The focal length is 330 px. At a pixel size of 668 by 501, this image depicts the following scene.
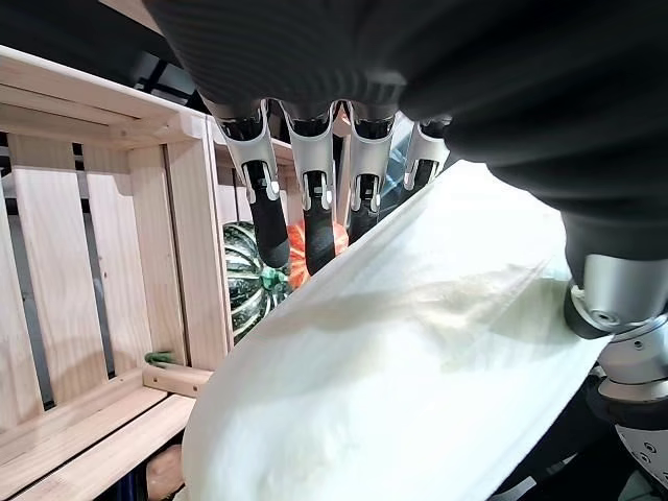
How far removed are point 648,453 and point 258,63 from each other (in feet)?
0.98

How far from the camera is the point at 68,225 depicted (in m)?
0.43

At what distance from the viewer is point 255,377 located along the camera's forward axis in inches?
4.13

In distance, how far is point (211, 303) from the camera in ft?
1.63

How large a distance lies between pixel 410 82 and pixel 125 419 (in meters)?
0.50

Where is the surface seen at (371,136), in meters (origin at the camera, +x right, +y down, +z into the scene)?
(0.012, -0.053, 0.129)

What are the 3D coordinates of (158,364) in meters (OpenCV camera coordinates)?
(-0.280, 0.146, 0.502)

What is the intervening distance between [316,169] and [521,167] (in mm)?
89

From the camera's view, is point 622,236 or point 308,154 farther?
point 308,154

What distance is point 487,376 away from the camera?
12.2 cm

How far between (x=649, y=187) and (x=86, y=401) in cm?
56.0

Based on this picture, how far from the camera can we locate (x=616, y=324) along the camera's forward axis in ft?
0.36

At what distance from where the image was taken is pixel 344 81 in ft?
0.24

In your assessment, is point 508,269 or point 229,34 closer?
point 229,34

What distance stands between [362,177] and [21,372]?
0.50m

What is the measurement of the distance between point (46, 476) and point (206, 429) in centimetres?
36.1

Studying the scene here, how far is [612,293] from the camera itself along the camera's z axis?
9.7 centimetres

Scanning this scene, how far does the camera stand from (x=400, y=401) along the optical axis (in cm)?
10.9

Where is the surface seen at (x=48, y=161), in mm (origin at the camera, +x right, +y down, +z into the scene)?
(-360, -134, 401)

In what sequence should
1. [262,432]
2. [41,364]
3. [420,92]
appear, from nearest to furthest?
[420,92] → [262,432] → [41,364]

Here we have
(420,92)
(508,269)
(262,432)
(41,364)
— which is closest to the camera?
(420,92)

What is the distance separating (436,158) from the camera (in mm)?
131

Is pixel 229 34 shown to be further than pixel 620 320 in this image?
No
